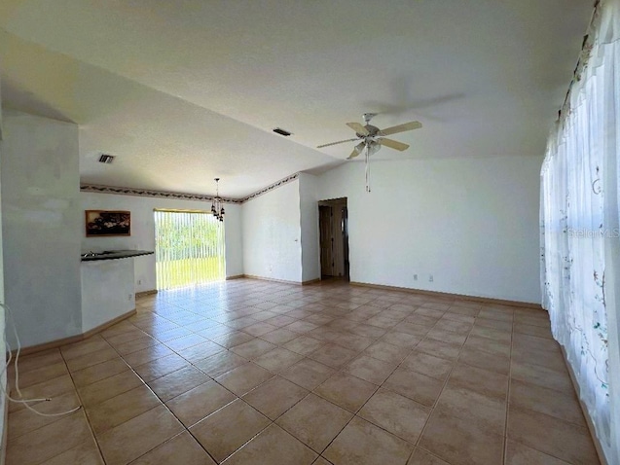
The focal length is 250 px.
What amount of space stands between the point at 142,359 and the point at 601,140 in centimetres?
411

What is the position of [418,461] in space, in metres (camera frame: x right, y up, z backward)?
(0.64, -1.36, -1.50)

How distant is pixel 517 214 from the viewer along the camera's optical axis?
14.2 feet

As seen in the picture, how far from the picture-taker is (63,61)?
2312 mm

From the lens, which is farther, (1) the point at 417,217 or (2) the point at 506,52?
(1) the point at 417,217

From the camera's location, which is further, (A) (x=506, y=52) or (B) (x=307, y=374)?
(B) (x=307, y=374)

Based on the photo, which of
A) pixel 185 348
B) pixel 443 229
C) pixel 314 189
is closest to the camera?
pixel 185 348

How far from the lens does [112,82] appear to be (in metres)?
2.67

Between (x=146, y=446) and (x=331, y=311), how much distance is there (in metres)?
3.08

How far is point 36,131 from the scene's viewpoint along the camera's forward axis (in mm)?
3100

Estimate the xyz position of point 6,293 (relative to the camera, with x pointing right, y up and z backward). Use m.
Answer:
(-3.47, -0.70, -2.90)

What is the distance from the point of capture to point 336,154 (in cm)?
524

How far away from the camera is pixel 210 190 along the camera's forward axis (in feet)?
22.9

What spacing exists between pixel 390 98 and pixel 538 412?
2.95 metres

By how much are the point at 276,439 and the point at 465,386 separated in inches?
65.6

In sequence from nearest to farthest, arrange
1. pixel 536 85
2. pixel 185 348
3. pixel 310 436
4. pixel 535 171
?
1. pixel 310 436
2. pixel 536 85
3. pixel 185 348
4. pixel 535 171

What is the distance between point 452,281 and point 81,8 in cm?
594

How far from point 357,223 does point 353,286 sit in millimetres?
1579

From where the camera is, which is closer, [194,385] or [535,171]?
[194,385]

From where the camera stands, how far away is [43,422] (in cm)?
192

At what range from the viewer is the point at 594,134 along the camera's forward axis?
1.37 metres

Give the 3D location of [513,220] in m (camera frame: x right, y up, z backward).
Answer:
(3.50, 0.21, -4.35)

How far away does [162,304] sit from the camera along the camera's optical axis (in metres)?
5.27
